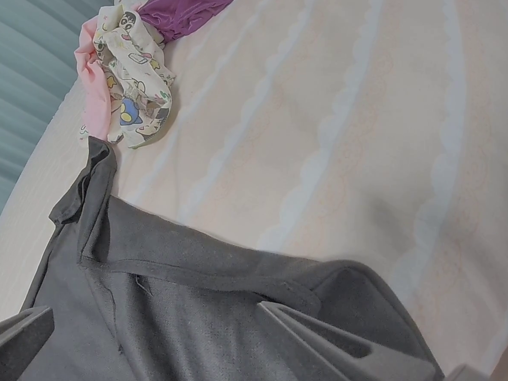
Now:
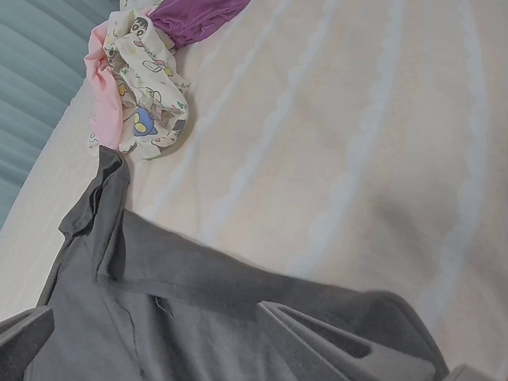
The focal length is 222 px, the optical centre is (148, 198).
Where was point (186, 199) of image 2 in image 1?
[167, 183]
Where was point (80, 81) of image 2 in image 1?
[75, 77]
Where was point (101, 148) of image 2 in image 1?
[91, 139]
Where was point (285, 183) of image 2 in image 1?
[258, 163]
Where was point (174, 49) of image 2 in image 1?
[163, 43]
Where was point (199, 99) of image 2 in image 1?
[183, 90]
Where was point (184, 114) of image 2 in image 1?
[167, 103]
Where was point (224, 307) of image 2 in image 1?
[198, 282]
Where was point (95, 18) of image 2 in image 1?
[89, 14]
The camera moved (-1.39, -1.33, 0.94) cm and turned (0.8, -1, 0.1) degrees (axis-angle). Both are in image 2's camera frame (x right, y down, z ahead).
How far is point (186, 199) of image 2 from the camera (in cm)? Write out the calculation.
In image 1: (167, 183)
Lens distortion: small
Without the rotation = (167, 183) rotated by (-0.8, 1, -0.1) degrees = (171, 186)
Parallax in x = 171 - 186 = -15 px
Pixels from centre = 171 - 148 = 23 px
Depth = (focal length * move right - pixels from centre * move ahead) / parallax = (222 * (-1.39) - 23 * 0.94) / (-15) = (-308.58 - 21.62) / (-15) = -330.2 / (-15) = 22.0 cm
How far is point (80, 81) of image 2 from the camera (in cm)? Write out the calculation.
In image 1: (75, 77)
Lens distortion: too large to triangulate
Depth ≈ 139.6 cm
